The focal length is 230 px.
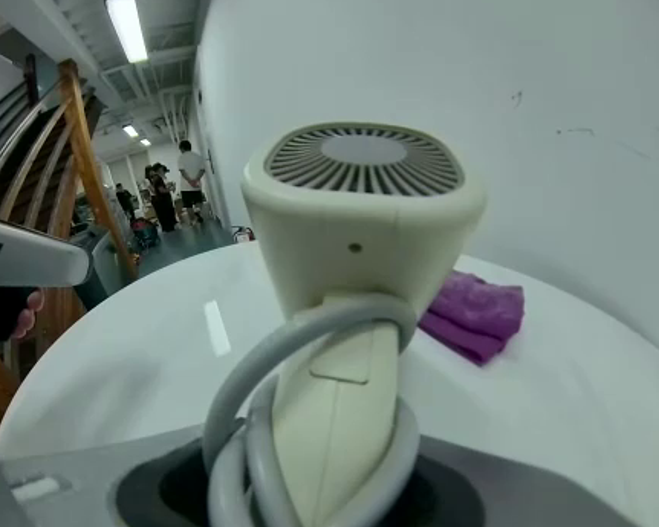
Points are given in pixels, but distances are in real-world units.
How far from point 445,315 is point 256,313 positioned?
0.167 m

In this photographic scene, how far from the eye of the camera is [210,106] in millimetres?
1953

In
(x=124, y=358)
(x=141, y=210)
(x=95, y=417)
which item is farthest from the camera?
(x=141, y=210)

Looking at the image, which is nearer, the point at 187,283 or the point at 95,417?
the point at 95,417

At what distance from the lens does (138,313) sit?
215 mm

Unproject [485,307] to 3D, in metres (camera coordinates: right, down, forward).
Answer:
(0.117, 0.029, 0.157)

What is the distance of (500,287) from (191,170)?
465.2 cm

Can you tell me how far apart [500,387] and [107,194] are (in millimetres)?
3174

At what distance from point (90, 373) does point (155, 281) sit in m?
0.171

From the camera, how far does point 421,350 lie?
0.159 meters

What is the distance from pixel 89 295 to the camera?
48.35 inches

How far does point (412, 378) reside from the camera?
13.8 centimetres

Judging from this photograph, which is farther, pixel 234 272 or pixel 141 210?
pixel 141 210

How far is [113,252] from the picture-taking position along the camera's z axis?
5.235ft

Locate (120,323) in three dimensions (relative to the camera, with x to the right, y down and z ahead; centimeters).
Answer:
(-24.5, 6.1, 20.0)

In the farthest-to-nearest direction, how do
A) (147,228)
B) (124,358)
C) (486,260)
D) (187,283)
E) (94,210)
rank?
(147,228) → (94,210) → (486,260) → (187,283) → (124,358)

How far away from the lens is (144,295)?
0.251 meters

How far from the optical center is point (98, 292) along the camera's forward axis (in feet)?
4.257

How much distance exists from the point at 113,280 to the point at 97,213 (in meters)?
0.857

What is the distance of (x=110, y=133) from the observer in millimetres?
3101

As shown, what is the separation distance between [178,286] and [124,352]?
0.119m

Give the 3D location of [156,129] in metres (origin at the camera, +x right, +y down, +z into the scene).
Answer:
(-3.224, -2.809, 3.590)

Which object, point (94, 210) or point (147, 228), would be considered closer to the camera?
point (94, 210)
